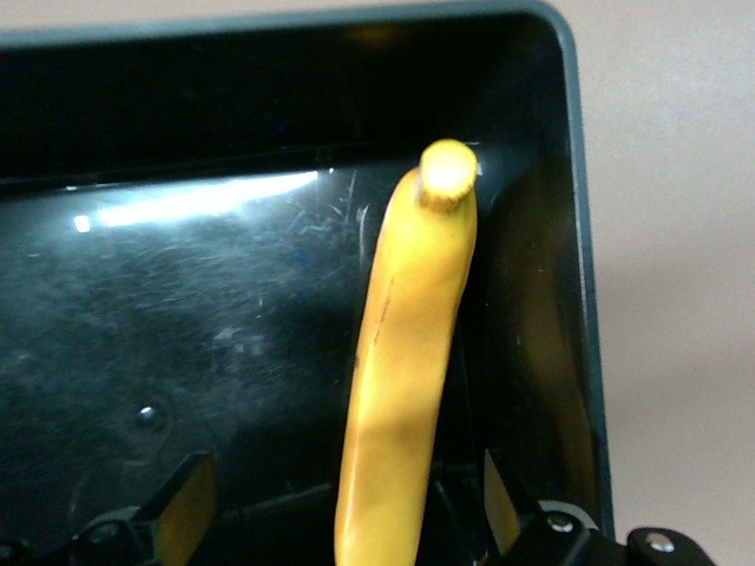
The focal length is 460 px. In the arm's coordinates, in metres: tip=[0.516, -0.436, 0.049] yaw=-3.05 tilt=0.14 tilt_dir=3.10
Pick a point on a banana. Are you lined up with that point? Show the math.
Banana: pixel (413, 331)
Going straight down, the gripper lands at: (348, 433)
Gap right in the picture ~ 0.026 m
Gap up in the picture ~ 0.043 m
Picture right, in the arm's axes = (cos(yaw), sin(yaw)) = (cos(-3.05), sin(-3.05)) = (-0.996, -0.091)
Picture up, in the arm's axes = (-sin(yaw), cos(yaw)) = (0.091, -0.996)
Move = gap right * picture right + gap up * picture up = 0.026 * (-0.996, -0.091) + 0.043 * (0.091, -0.996) = (-0.022, -0.045) m
New position = tip + move = (0.516, -0.436) + (-0.022, -0.045) = (0.494, -0.481) m
Distance to move = sqrt((-0.022)**2 + (-0.045)**2) = 0.050 m
Lined up (within 0.02 m)? 0.050 >= 0.02, so no
